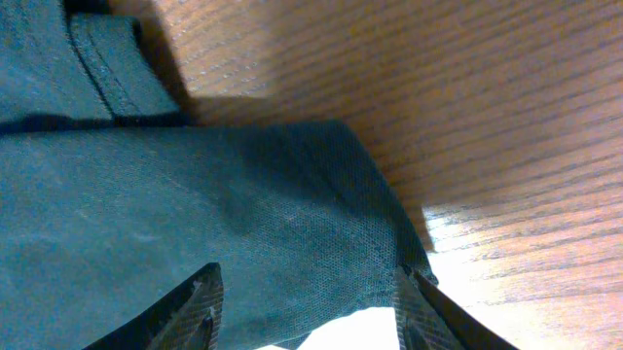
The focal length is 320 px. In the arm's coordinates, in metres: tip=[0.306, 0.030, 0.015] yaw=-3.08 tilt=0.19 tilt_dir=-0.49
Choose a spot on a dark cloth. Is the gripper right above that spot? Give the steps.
Dark cloth: pixel (137, 203)
Going straight down, the gripper lands at: (316, 256)
Gap right in the picture ≈ -0.069 m
Gap up in the picture ≈ 0.013 m
Picture right, in the arm's axes = (cos(yaw), sin(yaw)) = (cos(-3.08), sin(-3.08)) = (-0.998, -0.062)
Picture up, in the arm's axes = (-sin(yaw), cos(yaw)) = (0.062, -0.998)
Move = gap right × picture right + gap up × picture up = -0.069 × (-0.998, -0.062) + 0.013 × (0.062, -0.998) = (0.070, -0.009) m
New position = tip + move = (0.306, 0.030) + (0.070, -0.009) = (0.376, 0.021) m
Length of the move = √(0.070² + (-0.009)²) = 0.071 m
Lined up (within 0.02 m)? 0.071 ≥ 0.02, so no
